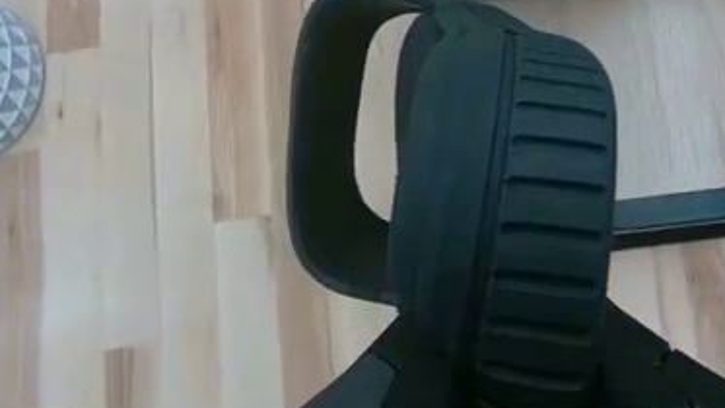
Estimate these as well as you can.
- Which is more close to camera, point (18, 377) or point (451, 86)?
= point (451, 86)
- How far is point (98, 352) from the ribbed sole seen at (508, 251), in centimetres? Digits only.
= 45.1
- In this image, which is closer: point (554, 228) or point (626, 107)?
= point (554, 228)
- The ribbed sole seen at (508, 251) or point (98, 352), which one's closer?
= ribbed sole seen at (508, 251)
